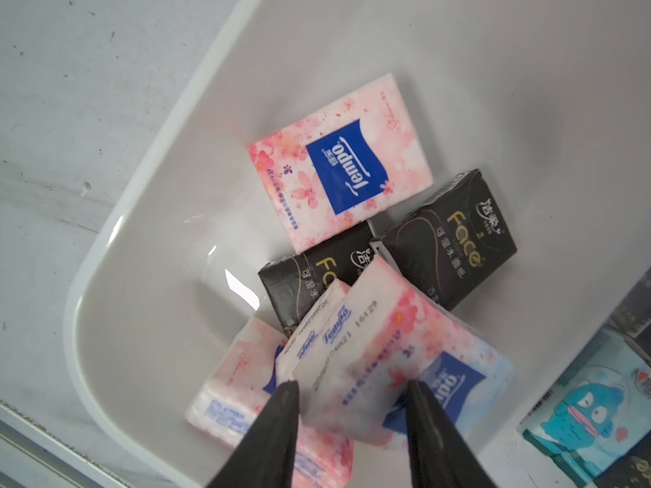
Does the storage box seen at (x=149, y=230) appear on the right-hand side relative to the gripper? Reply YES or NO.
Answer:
NO
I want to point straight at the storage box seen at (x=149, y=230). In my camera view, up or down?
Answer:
up
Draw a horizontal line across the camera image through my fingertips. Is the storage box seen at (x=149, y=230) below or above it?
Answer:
above
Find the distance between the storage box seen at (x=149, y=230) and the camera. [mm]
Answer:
112 mm
